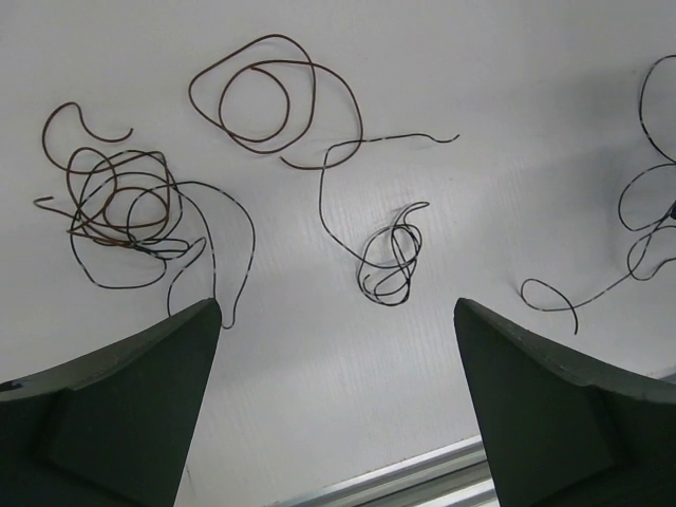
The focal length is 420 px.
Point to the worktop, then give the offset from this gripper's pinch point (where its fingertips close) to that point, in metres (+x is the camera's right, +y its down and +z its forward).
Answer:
(318, 401), offset (-0.015, 0.091, 0.166)

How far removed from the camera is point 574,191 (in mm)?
338

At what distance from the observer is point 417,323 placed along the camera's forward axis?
1.064ft

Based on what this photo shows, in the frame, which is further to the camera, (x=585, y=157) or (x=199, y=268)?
(x=585, y=157)

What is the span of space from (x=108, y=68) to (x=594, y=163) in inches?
14.77

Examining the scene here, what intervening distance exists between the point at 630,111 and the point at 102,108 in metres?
0.408

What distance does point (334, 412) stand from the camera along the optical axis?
31.8 centimetres

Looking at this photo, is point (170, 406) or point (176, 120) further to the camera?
point (176, 120)

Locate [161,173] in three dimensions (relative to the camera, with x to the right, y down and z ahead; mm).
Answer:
(-124, -60, 286)

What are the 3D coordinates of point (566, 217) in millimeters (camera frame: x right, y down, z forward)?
(186, -35, 338)

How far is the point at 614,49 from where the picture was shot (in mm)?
335

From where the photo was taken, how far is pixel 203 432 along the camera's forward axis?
11.94 inches

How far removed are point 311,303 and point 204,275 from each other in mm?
80

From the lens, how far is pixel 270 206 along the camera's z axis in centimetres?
30.0

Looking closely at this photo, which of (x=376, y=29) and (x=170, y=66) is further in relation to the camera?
(x=376, y=29)

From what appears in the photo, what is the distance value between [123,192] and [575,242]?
35.1cm

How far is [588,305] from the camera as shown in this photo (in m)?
0.348

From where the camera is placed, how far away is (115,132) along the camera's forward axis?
0.918ft
